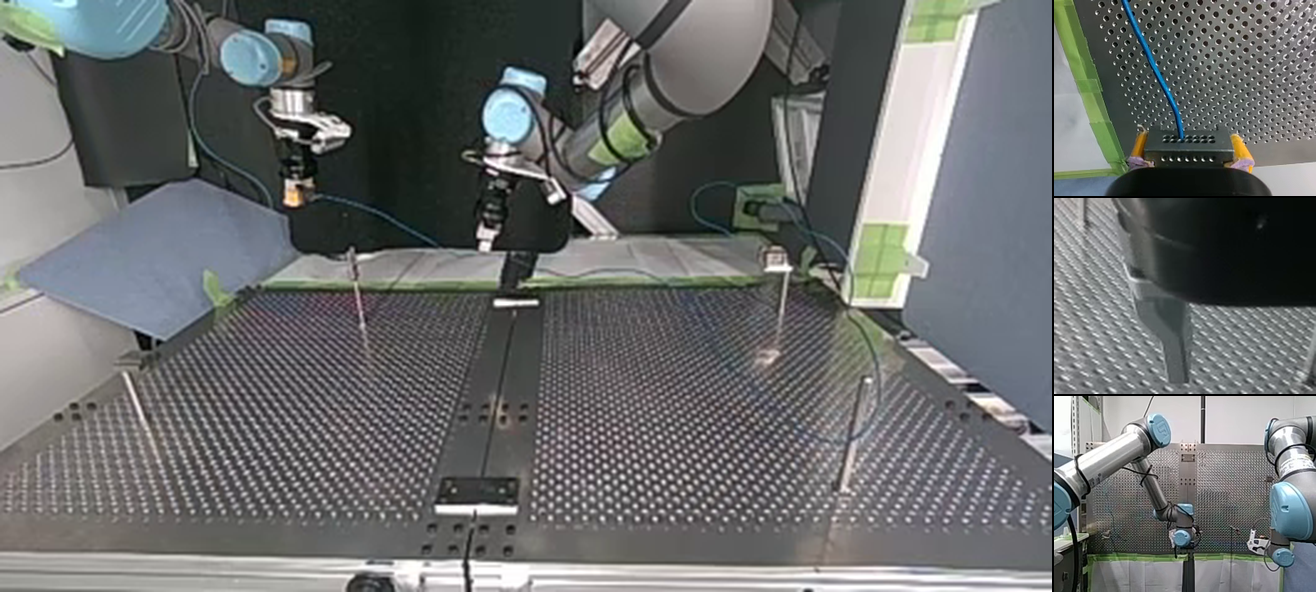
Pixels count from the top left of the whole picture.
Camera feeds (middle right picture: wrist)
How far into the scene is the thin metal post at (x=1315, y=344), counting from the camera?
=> 44.3 centimeters.
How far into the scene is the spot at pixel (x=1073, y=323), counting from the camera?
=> 51.0 centimeters.
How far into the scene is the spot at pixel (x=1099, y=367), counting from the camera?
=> 44.9 centimeters.
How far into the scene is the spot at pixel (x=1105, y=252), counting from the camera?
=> 67.2 centimeters.
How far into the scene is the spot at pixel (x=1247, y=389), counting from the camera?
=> 43.7 centimeters.
